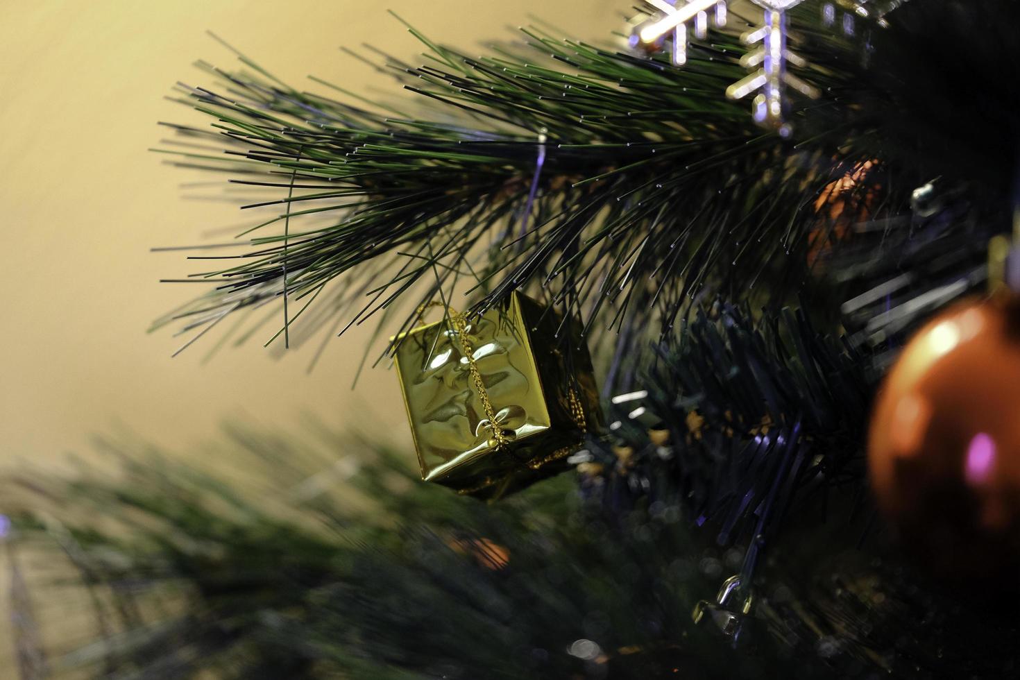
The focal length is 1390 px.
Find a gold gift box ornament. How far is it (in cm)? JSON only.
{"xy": [496, 397], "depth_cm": 23.0}
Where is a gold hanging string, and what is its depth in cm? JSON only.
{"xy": [471, 369], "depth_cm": 23.0}
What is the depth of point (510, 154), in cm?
22.4
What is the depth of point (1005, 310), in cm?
16.0
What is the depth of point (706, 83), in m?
0.22
